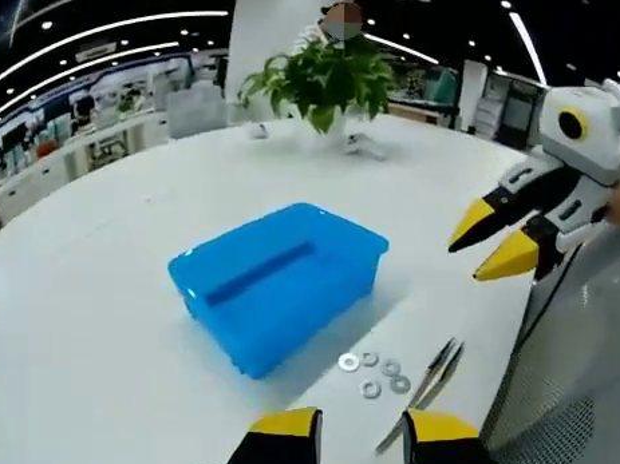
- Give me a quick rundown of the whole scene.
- A white table holds an empty blue plastic bin, with a few metal washers and a pair of tweezers in front of it. A leafy green plant sits at the back of the table, and a white gripper with black and yellow fingers comes in from the right. Behind it all is a large indoor space with a dark ceiling and strip lights.
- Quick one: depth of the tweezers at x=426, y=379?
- Approx. 0.181 m
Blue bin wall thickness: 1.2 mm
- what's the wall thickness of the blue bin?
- 1.2 mm
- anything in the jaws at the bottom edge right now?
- No, nothing
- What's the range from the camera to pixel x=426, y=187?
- Approx. 0.535 m
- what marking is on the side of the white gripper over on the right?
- It has a black circle with a yellow ring around it.
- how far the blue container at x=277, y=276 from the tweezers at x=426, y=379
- Approx. 0.174 m
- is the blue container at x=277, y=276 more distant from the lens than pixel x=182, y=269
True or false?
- True
